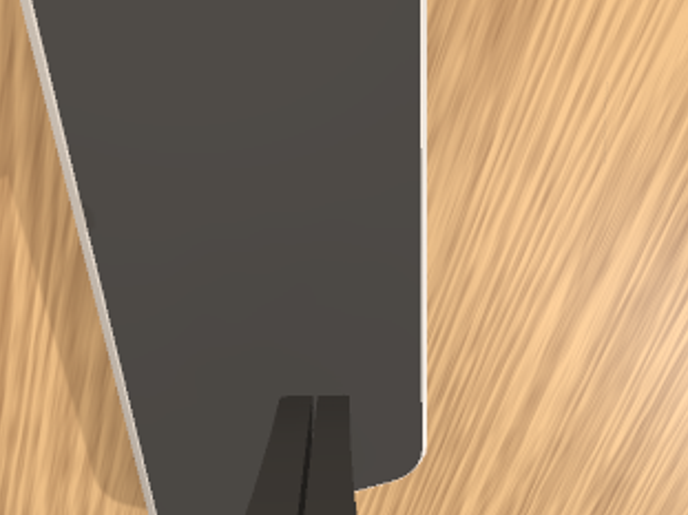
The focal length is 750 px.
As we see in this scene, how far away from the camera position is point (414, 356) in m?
0.184

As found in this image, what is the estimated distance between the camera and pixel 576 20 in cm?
15.8

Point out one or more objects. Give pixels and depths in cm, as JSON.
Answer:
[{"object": "phone", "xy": [242, 166], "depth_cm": 14.7}]

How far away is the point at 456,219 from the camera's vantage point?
0.177 m

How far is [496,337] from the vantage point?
0.199 m
